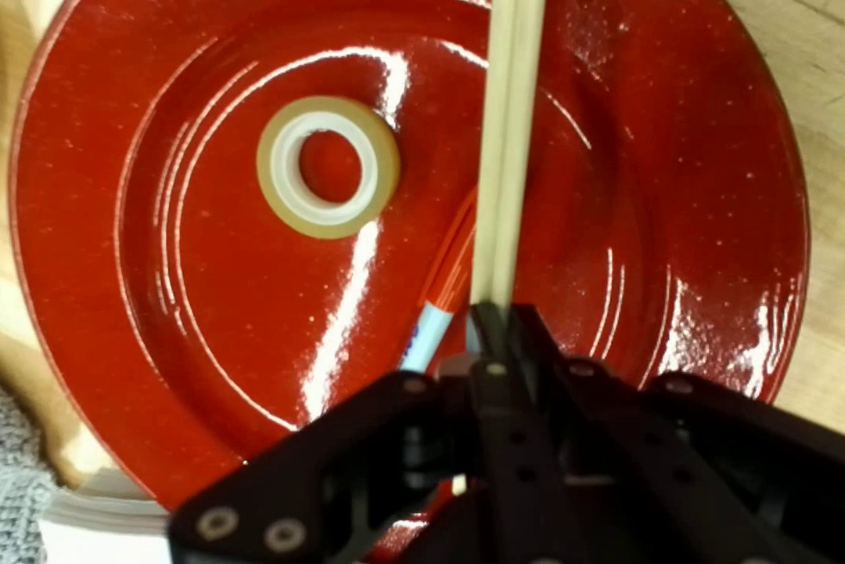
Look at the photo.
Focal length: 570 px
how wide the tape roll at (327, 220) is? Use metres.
Just about 0.047 m.

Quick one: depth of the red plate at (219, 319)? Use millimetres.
Around 225 mm.

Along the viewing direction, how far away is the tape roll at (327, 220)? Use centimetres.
Somewhere near 19.1 cm.

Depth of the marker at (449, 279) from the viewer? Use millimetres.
That's 193 mm.

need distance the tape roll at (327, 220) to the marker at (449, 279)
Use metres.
They're about 0.045 m apart.

